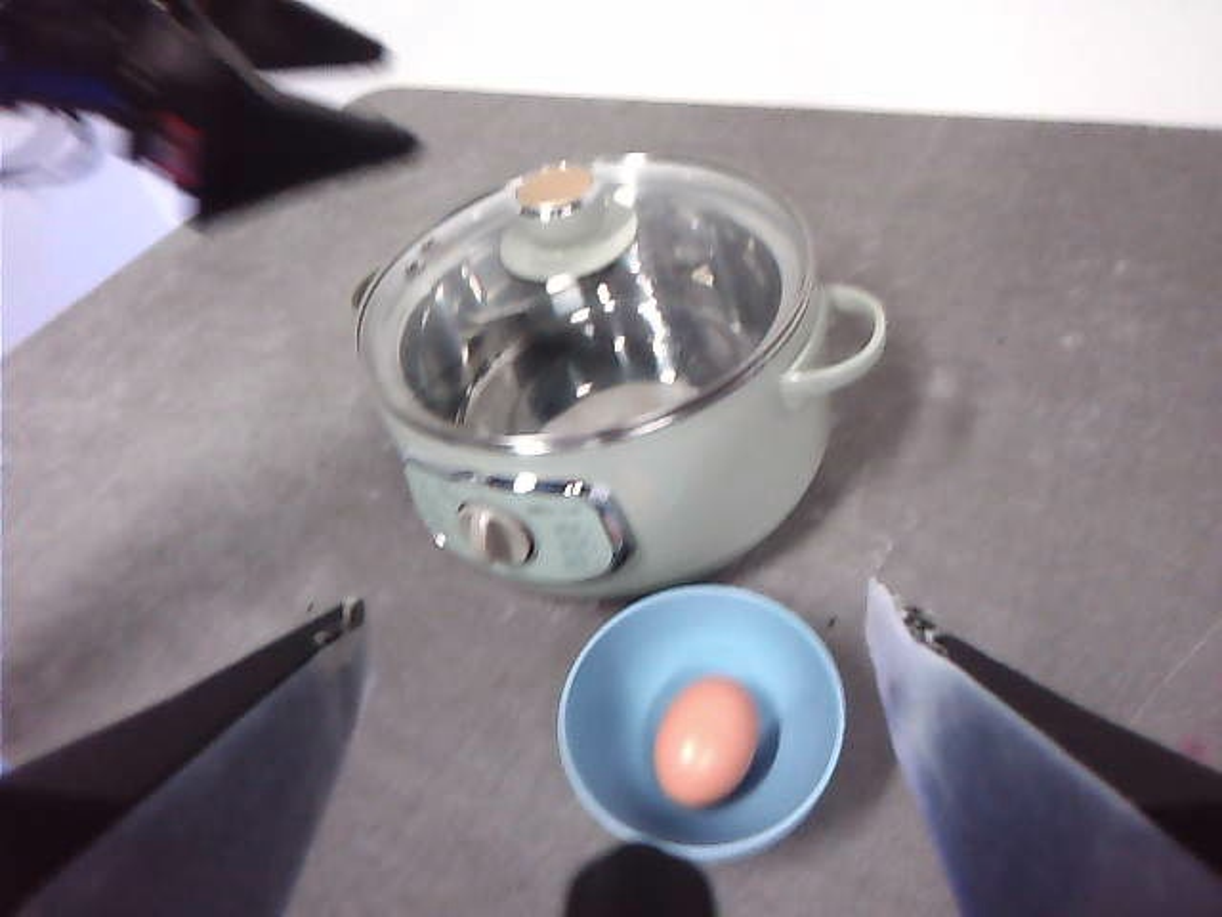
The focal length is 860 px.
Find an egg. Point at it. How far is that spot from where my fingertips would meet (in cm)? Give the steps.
Where the fingertips would meet: at (625, 622), depth ≈ 13.4 cm
Egg: at (705, 742), depth ≈ 36.7 cm
Forward = object depth - fingertip depth = 36.7 - 13.4 = 23.3 cm
Right of the fingertips ≈ 3.4 cm
Down from the fingertips ≈ 9.6 cm
Total distance = √(forward² + right² + down²) = √(23.3² + 3.4² + 9.6²) = 25.4 cm
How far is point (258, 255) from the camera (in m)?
0.81
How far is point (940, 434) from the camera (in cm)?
50.6
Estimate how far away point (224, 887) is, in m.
0.09
